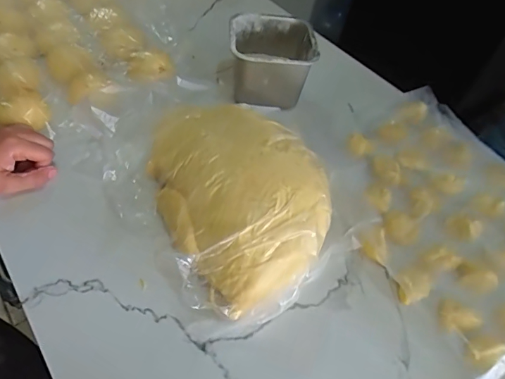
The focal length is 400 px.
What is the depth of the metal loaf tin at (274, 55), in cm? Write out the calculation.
Opposite edges: (274, 15), (274, 107)
Physical size ≈ 13.4 cm
Apparent size = 107 - 15 = 92 px
Distance from the camera = focal length * physical size / apparent size = 400 * 13.4 / 92 = 58.3 cm
